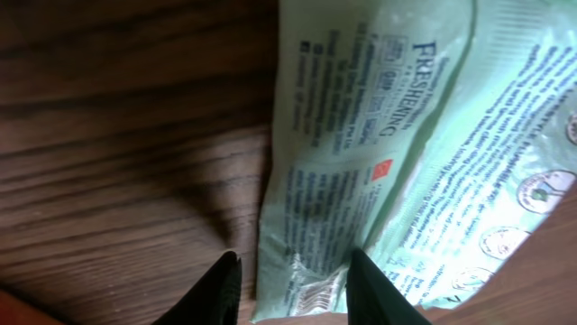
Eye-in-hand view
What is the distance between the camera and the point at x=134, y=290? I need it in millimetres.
approx. 105 mm
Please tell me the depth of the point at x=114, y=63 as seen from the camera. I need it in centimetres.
approx. 6.3 cm
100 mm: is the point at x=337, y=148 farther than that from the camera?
no
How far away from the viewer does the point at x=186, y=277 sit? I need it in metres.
approx. 0.106 m
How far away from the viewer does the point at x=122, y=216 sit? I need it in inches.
approx. 3.4 in
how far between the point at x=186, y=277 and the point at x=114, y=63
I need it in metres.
approx. 0.077 m
